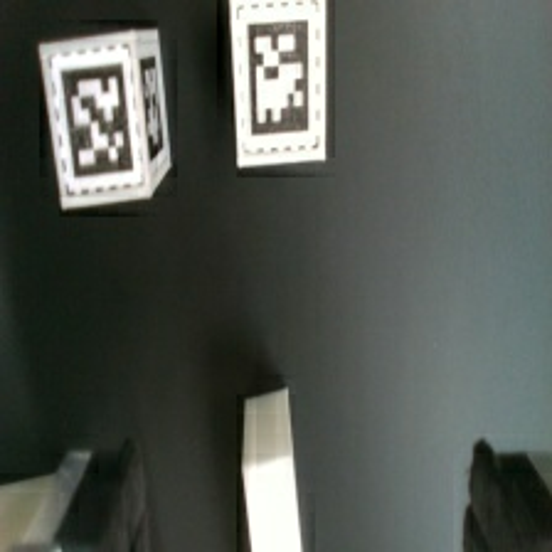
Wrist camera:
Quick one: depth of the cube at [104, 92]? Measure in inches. About 5.1 inches
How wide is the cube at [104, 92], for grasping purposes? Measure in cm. About 4.0 centimetres
